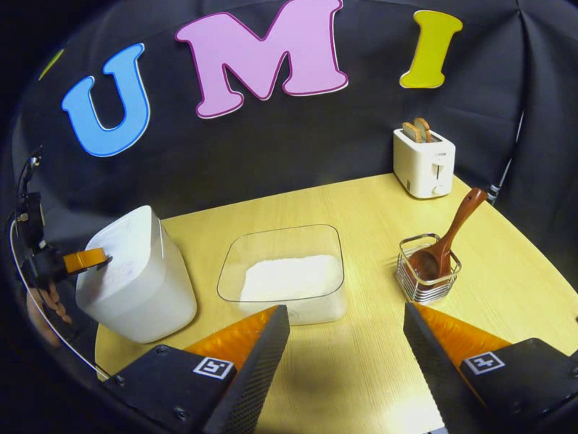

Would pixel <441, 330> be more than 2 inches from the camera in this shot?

Yes

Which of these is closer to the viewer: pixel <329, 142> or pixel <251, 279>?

Pixel <251, 279>

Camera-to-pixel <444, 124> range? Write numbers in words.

Twenty-three inches

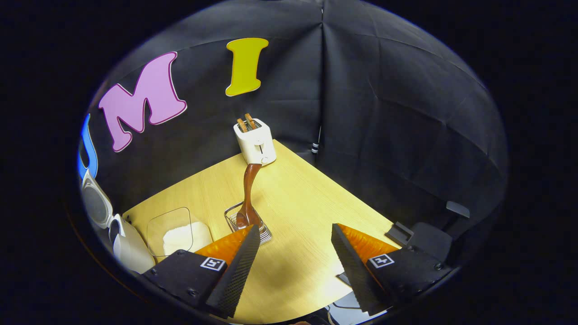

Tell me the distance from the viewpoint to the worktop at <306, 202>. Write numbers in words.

Sixteen inches

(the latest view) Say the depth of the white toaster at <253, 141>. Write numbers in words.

Twenty inches

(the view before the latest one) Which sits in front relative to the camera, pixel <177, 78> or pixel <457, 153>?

Pixel <177, 78>

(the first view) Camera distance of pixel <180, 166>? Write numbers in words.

Twenty-four inches

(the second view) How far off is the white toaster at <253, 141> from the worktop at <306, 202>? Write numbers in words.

Twelve inches

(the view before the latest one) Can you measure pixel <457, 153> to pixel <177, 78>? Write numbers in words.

Thirty-four inches

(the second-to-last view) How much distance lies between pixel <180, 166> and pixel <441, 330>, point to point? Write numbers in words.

Twenty-seven inches

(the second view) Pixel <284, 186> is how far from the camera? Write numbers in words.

Nineteen inches

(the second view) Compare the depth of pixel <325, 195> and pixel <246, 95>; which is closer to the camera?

Pixel <325, 195>

